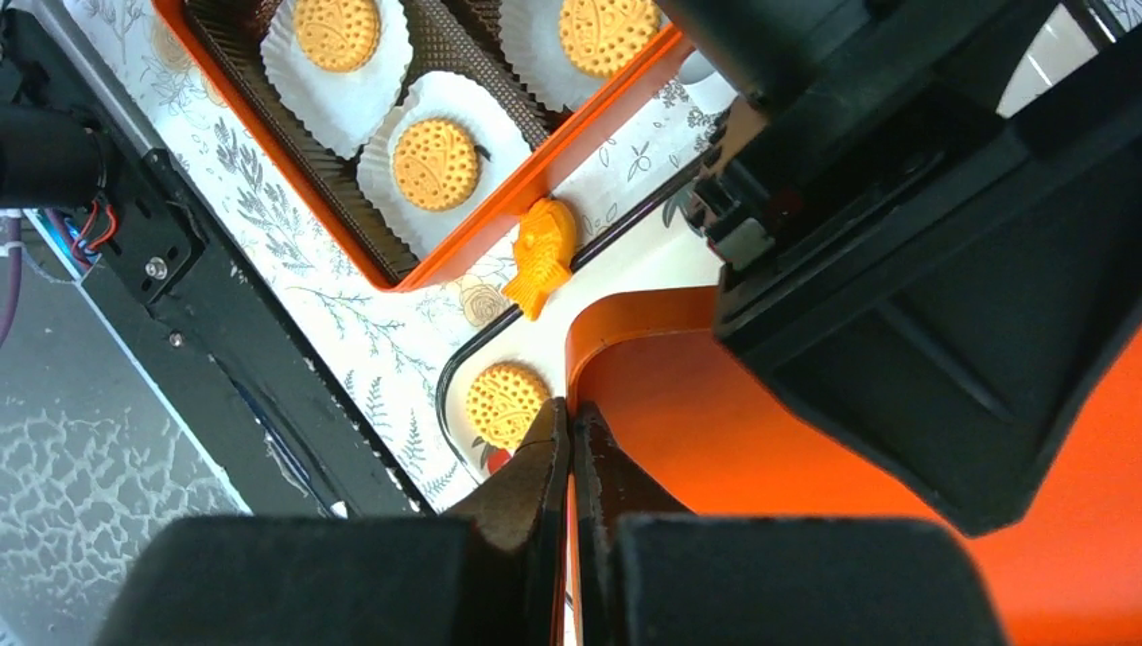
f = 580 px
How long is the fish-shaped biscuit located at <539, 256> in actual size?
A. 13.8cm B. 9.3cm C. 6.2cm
C.
